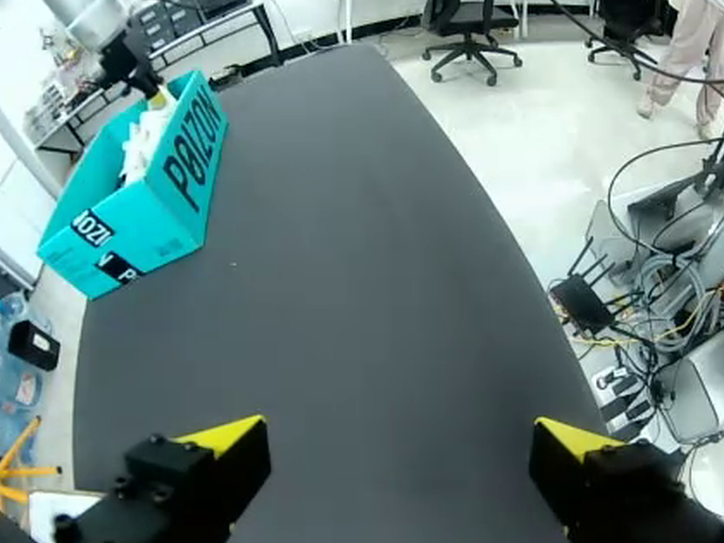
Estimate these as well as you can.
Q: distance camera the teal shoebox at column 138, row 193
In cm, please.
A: 40.9
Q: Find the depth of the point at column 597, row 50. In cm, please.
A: 191.9
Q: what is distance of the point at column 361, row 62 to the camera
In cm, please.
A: 77.7
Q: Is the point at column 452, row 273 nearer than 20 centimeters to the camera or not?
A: No.
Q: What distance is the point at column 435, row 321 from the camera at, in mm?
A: 372
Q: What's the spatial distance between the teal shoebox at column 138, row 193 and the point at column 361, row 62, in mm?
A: 613
